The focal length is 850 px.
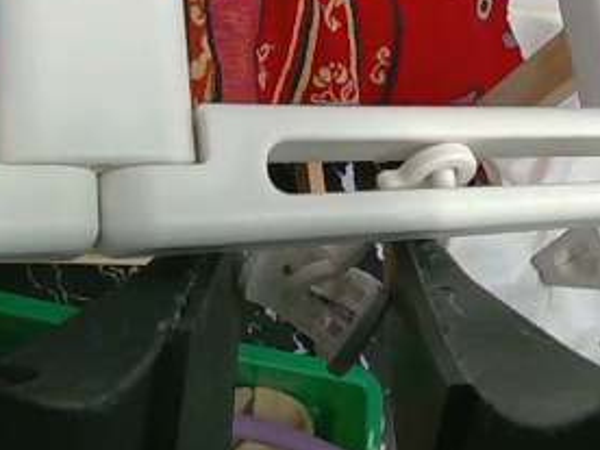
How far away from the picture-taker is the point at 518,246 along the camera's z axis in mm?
655

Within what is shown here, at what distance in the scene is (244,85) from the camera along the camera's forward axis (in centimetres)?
49.3

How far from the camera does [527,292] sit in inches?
25.73

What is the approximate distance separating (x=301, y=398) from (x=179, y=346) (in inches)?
18.50

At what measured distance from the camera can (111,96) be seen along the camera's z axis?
0.355 ft

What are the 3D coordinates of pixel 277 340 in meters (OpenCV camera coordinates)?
(-0.015, 0.074, 0.572)

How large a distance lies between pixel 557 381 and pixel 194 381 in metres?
0.032

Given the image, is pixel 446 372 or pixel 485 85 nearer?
pixel 446 372

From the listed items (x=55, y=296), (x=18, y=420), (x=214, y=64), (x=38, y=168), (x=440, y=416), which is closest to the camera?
(x=18, y=420)

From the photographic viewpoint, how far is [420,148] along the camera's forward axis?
0.410 ft

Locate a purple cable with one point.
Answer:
(307, 440)

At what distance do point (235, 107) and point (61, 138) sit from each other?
2.3 centimetres

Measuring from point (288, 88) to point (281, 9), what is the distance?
5.3cm

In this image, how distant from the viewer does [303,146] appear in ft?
0.383

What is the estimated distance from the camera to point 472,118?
4.93 inches

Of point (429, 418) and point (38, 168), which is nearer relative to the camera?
point (429, 418)

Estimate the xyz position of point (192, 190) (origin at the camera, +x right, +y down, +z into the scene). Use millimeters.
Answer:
(-14, -5, 108)

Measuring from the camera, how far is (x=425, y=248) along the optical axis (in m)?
0.119
